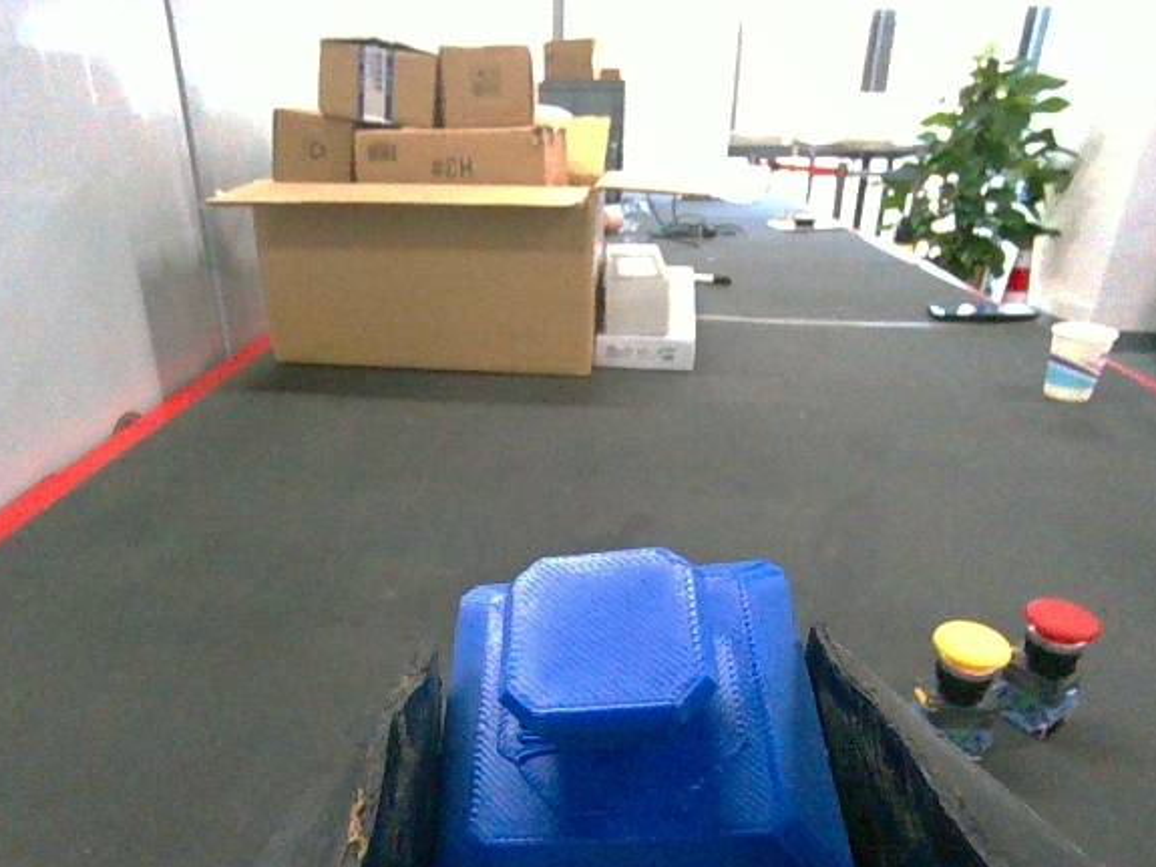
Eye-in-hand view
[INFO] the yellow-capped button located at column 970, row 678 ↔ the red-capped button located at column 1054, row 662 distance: 69 mm
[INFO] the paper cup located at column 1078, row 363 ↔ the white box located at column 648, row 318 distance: 551 mm
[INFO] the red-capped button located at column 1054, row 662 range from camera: 473 mm
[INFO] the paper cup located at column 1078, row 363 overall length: 101 mm
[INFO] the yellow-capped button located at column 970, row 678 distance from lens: 446 mm
